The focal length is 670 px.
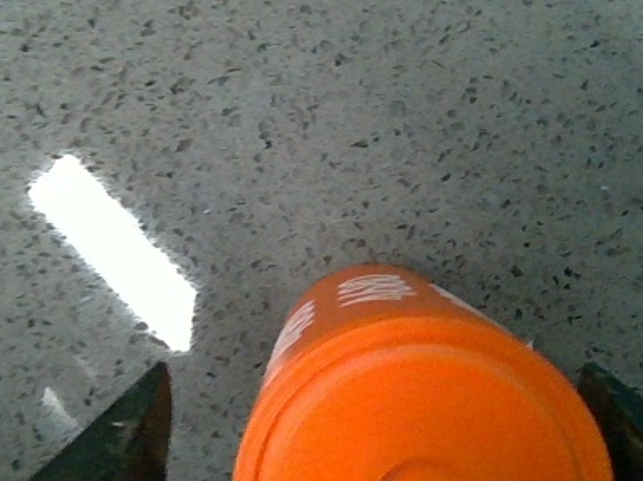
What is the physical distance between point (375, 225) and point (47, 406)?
89 millimetres

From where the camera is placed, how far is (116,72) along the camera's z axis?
0.506ft

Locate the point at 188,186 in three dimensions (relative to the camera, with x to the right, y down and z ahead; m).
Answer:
(-0.031, -0.013, 0.155)

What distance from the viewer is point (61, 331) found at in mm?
157

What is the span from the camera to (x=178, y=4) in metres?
0.154

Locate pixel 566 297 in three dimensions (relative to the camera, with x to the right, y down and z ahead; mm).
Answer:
(56, 13, 155)

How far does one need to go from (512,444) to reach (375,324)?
21mm

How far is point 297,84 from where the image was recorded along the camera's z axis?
154 mm

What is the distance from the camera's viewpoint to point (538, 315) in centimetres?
15.5

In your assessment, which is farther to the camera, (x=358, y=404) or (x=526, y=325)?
(x=526, y=325)

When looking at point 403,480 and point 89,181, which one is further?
point 89,181

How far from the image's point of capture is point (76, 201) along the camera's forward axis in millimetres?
155

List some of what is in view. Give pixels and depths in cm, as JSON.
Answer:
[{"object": "upright orange cylinder", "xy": [423, 476], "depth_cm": 7.8}]

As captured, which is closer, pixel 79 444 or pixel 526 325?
pixel 79 444

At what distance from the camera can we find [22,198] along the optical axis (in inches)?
6.12

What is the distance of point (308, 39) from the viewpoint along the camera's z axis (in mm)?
154

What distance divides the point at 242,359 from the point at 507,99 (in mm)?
86
